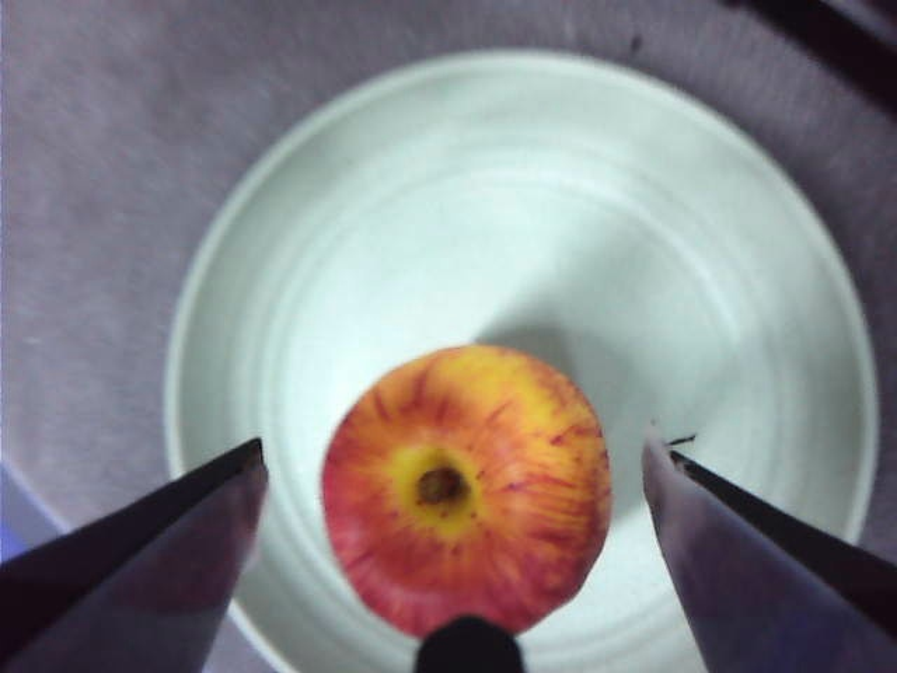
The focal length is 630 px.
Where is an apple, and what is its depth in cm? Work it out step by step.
Position in the image: (466, 483)
Edge pixels: (324, 495), (608, 483)
Size in pixels = √((608 - 324)² + (495 - 483)²) = 284 px
Real size ≈ 6.5 cm
Depth = focal length × real size / size in pixels = 630 × 6.5 / 284 = 14.4 cm
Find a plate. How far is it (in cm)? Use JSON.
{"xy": [552, 206], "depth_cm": 19.5}
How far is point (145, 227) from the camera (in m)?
0.229
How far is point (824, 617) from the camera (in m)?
0.080
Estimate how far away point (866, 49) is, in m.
0.182
